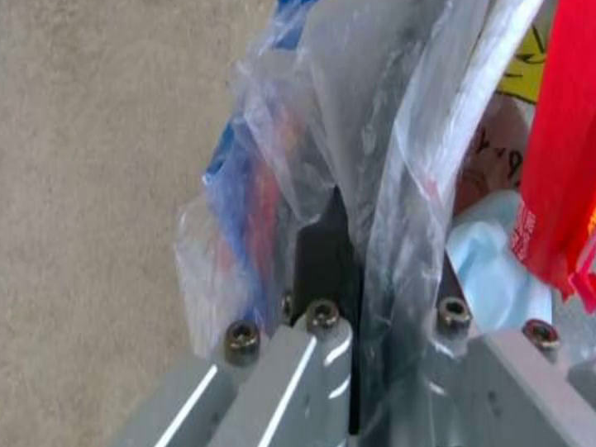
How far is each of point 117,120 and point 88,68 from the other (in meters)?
0.046

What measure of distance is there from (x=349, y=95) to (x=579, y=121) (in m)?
0.065

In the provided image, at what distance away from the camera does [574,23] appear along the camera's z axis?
0.327 ft

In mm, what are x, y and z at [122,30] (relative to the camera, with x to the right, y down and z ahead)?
(-183, -151, 432)

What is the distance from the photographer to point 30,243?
0.414 m

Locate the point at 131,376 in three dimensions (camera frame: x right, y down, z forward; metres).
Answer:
(-0.174, 0.121, 0.437)

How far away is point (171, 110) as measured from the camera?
1.468 feet

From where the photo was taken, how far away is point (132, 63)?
0.436 m

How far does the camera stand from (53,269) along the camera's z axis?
418 mm

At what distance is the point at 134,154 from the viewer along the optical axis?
441 mm

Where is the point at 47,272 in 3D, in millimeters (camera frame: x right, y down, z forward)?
(-249, 36, 417)

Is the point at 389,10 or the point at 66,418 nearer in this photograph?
the point at 389,10

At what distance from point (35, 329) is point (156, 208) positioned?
14.3 cm

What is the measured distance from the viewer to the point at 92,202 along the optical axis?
0.430 metres

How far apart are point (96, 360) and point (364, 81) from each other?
40.9 cm

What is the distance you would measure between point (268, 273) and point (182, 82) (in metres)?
0.351

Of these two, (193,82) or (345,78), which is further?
(193,82)

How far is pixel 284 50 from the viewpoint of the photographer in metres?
0.140

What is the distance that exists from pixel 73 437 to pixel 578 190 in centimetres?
46.4

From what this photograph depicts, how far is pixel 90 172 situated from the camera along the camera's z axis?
429 mm
